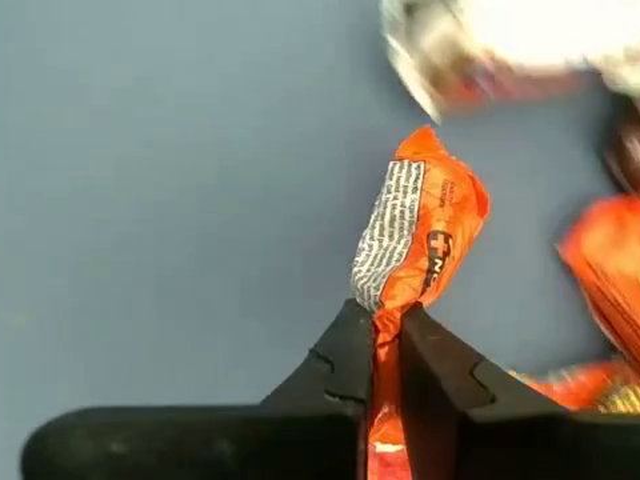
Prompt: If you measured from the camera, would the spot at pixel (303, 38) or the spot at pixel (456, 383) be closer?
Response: the spot at pixel (456, 383)

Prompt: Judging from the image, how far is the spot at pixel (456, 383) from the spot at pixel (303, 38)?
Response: 10.3 centimetres

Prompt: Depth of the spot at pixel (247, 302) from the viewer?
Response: 13.1 centimetres

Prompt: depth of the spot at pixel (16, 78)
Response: 11.5 centimetres

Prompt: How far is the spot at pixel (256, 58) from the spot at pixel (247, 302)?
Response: 7.1 centimetres

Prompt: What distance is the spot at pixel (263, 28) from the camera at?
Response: 12.2 centimetres

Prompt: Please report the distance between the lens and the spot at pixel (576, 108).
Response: 14.1 centimetres

